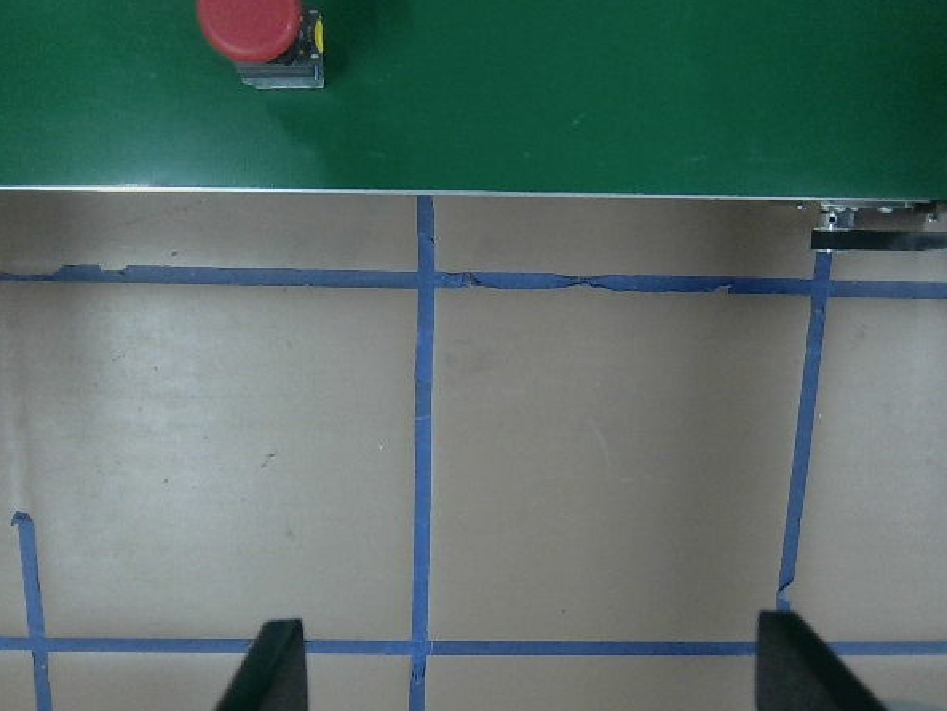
gripper line-up move for the red button at (253, 15):
98 millimeters to the left; 179 millimeters up
the red button at (253, 15) camera distance:
293 millimeters
